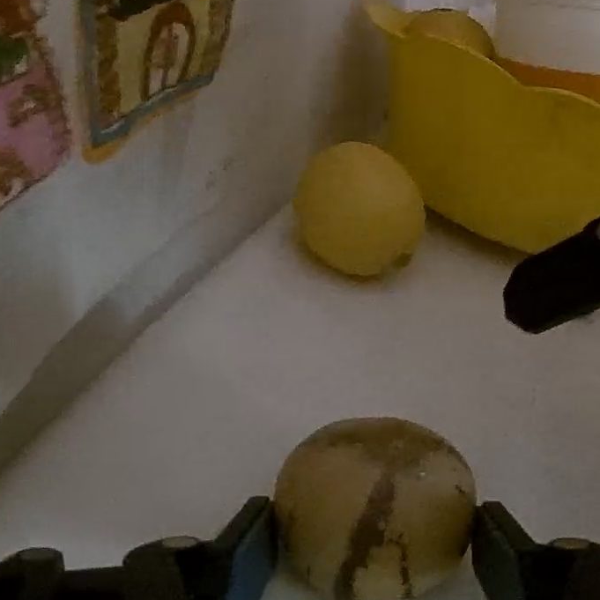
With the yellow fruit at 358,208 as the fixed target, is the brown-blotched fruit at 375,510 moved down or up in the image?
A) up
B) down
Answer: A) up
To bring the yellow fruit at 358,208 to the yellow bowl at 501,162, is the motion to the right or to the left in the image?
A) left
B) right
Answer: B) right
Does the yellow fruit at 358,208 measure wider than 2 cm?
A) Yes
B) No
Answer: A) Yes
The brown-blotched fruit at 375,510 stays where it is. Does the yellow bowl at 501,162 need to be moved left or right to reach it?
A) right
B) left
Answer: B) left
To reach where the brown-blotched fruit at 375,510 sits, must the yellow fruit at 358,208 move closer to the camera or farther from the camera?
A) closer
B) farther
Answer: A) closer
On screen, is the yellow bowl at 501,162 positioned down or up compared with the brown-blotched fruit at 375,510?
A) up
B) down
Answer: A) up
